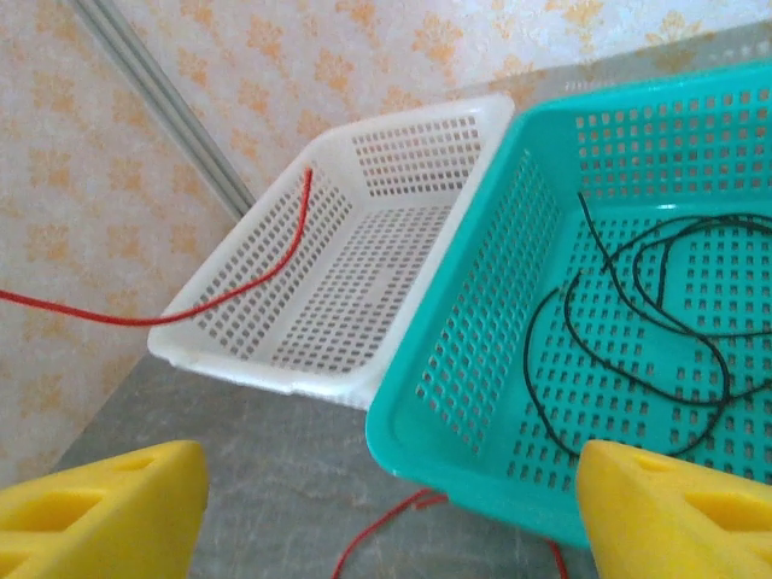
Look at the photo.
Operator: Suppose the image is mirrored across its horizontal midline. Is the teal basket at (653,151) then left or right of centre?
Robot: right
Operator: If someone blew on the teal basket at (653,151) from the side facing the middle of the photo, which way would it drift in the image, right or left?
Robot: right
